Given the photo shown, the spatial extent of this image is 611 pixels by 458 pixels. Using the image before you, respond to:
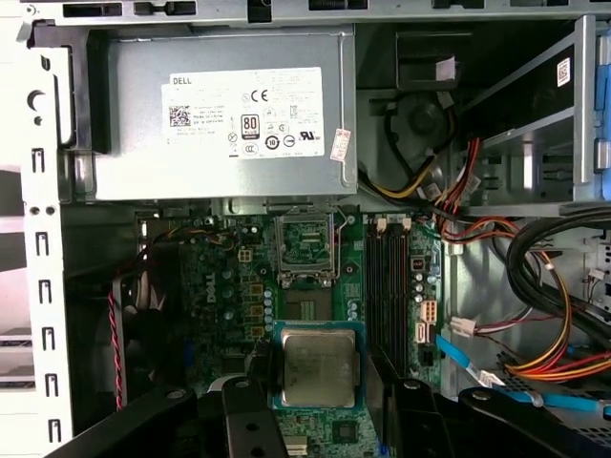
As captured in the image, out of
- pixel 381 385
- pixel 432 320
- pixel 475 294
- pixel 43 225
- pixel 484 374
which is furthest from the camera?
pixel 475 294

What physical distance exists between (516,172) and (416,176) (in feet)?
0.39

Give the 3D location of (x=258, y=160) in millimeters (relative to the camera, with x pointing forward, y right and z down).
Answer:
(185, -22, -37)

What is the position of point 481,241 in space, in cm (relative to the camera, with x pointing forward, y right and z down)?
(34.7, 16.4, 0.5)

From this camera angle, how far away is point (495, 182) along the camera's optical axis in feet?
1.09

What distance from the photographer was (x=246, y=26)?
17.7cm

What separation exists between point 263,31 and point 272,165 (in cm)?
6.4

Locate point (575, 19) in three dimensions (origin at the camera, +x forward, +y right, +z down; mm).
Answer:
(178, 129, -103)

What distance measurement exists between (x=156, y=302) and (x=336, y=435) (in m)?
0.20

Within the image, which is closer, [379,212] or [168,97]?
[168,97]

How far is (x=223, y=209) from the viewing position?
34.0 centimetres

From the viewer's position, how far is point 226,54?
0.597ft

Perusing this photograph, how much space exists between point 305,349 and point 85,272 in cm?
13.6

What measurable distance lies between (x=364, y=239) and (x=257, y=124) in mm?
173

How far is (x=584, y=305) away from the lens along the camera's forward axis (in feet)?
1.07

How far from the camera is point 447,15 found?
173mm

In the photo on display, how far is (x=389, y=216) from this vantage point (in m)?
0.33

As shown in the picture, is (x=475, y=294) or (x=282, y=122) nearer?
(x=282, y=122)

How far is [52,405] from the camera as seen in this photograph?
0.18 metres

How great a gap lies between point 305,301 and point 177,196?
17.6 centimetres

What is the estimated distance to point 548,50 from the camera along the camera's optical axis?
208 millimetres

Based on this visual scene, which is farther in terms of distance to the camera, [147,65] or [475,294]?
[475,294]

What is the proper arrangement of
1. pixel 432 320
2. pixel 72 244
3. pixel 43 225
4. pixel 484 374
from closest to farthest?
pixel 43 225, pixel 72 244, pixel 484 374, pixel 432 320
